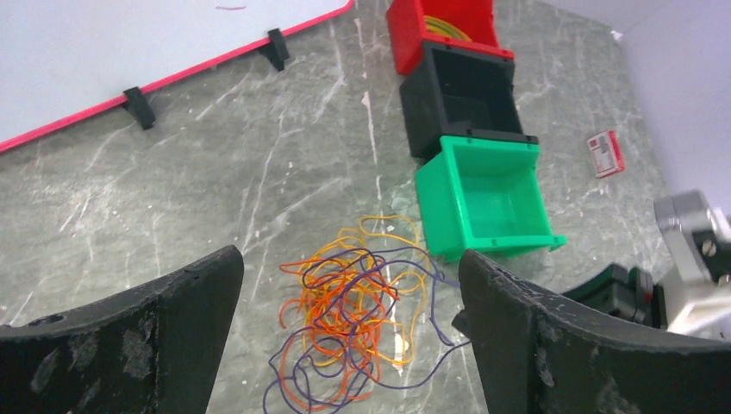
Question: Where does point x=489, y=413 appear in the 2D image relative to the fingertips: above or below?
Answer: below

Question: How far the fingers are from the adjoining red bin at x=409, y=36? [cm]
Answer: 38.1

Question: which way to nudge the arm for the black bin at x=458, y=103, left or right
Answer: right

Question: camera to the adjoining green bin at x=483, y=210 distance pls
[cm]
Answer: 47.8

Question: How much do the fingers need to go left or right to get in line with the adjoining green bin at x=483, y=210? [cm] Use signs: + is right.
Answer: 15.6

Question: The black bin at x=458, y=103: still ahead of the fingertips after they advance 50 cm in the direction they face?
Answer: no

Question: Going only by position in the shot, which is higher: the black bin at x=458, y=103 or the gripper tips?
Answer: the black bin at x=458, y=103

